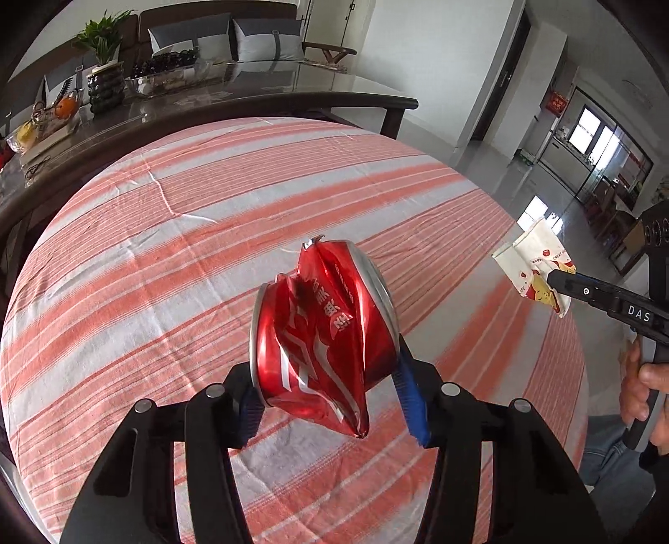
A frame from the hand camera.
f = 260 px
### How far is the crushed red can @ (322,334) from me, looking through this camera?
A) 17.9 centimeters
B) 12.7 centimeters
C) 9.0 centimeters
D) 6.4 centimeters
C

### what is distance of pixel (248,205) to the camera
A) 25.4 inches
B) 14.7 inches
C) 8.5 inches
C

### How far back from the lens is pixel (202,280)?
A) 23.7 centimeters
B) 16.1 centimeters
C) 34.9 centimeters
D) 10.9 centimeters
B

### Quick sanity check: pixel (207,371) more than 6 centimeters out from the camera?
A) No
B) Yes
B

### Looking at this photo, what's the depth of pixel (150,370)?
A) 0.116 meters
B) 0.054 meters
A

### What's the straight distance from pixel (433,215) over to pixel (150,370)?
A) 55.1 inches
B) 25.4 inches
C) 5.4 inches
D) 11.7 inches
D

